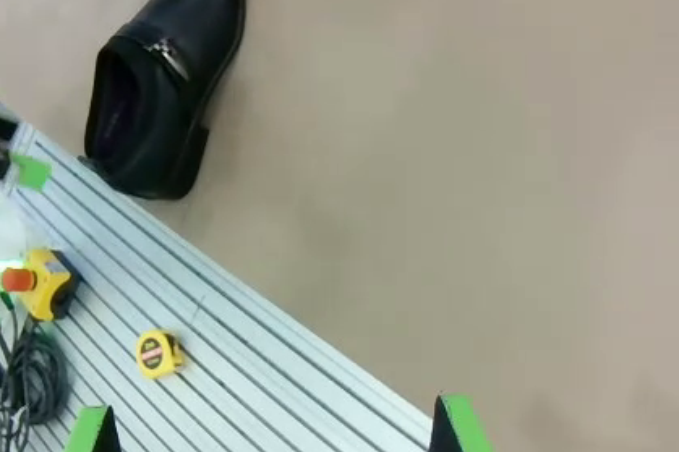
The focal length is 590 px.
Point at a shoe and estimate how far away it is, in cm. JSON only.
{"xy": [161, 63], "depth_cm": 46.6}
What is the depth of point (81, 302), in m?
0.831
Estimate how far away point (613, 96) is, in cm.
33.2
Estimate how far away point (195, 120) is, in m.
0.500
